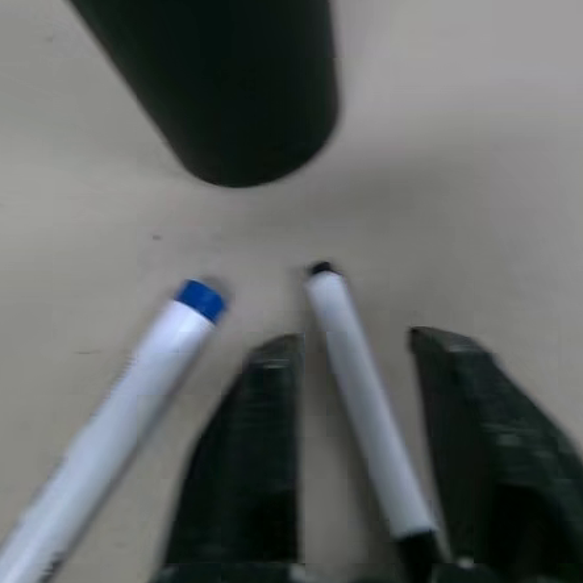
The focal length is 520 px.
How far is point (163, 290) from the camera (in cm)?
15.0
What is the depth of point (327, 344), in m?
0.129
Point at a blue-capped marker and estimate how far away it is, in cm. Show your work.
Location: (108, 434)
Edges: (75, 436), (124, 469)
Size in the image = √((124 - 75)² + (469 - 436)²) = 59 px
Real size ≈ 1.5 cm
Distance = focal length · real size / size in the image = 520 · 1.5 / 59 = 13.2 cm
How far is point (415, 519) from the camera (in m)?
0.100
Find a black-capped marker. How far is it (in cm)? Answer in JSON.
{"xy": [363, 409], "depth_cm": 11.6}
